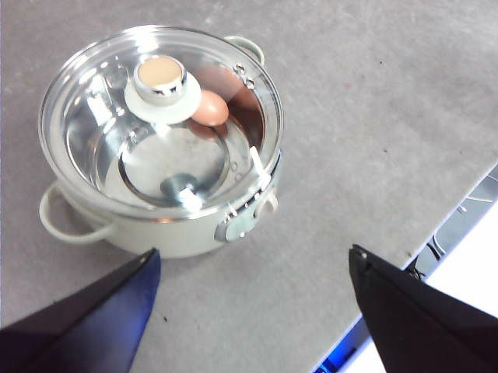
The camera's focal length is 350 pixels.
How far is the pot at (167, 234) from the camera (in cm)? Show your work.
Physical size: about 23.4 cm
Edges: (38, 132), (280, 151)
Size in the image = sqrt((280 - 38)^2 + (151 - 132)^2) = 243 px
Depth = focal length * physical size / size in the image = 350 * 23.4 / 243 = 33.7 cm
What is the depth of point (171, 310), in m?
0.41
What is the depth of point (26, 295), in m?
0.40
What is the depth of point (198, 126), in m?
0.47
